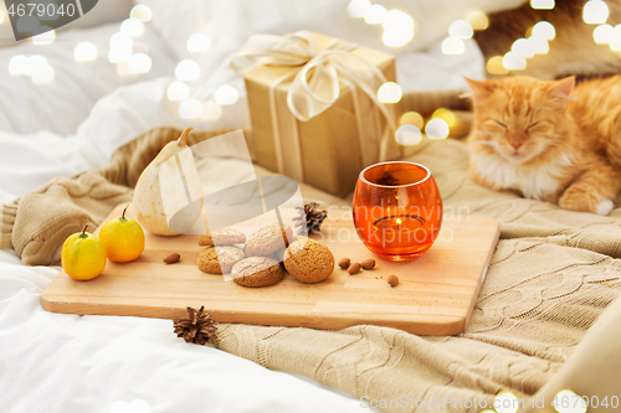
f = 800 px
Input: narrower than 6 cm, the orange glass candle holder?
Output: no
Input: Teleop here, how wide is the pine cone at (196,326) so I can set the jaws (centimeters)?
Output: 4
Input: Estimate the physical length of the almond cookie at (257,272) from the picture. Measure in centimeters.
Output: 5
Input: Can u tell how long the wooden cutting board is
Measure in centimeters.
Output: 41
